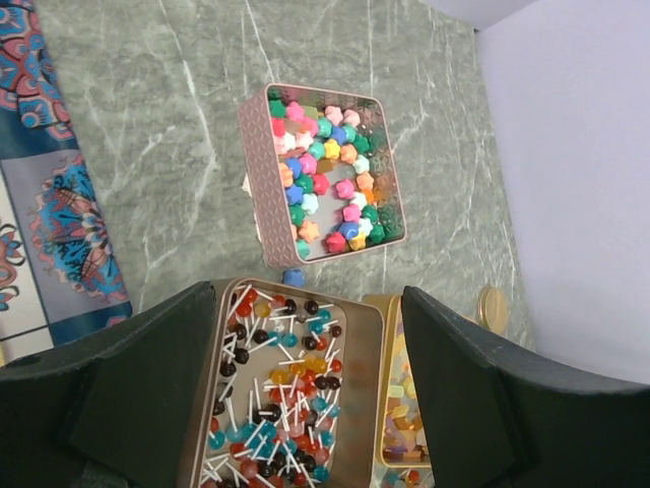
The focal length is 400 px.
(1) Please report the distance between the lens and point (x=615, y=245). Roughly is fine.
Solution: 72 centimeters
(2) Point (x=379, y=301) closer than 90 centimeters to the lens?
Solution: Yes
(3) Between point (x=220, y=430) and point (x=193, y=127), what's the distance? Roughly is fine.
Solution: 27 centimeters
